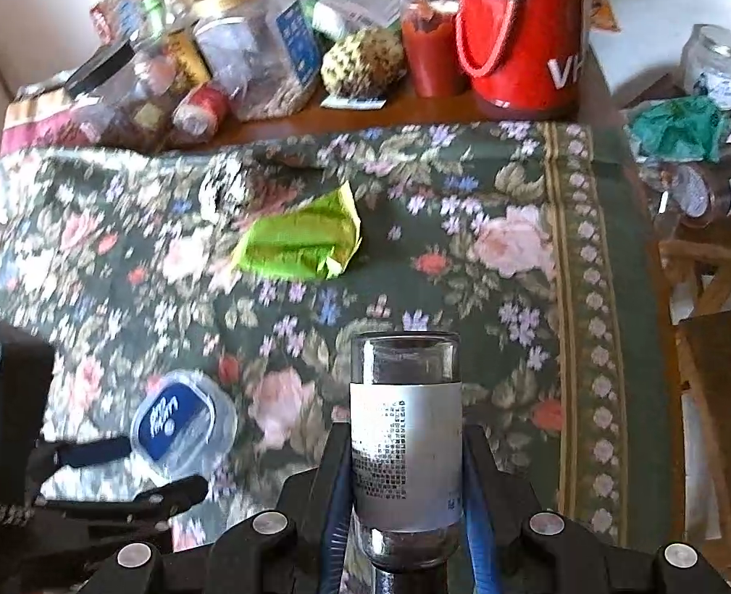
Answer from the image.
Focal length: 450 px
The spot at column 643, row 330 or the spot at column 633, row 138: which one is nearer the camera?
The spot at column 643, row 330
Distance from the spot at column 398, row 9 to the spot at column 643, row 330? Don't use digits.
Forty-three centimetres
Could you estimate how far the spot at column 435, row 323 is from the camera? Don't use digits.
Twenty-six centimetres
